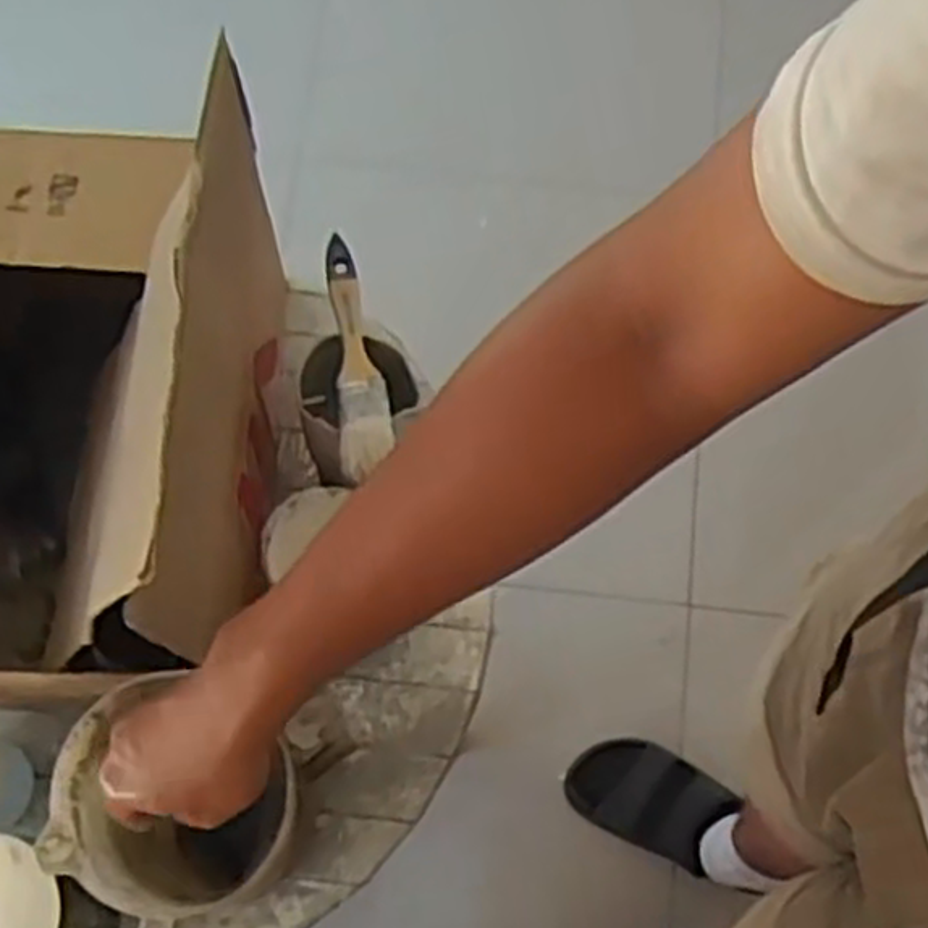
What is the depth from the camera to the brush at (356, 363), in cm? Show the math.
Edges: (337, 235), (356, 486)
Physical span across the view ≈ 17.4 cm
Span in the image = √((356 - 337)² + (486 - 235)²) = 252 px
Focal length ≈ 1170 px
Distance from the camera = focal length × physical span / span in the image = 1170 × 17.4 / 252 = 80.8 cm
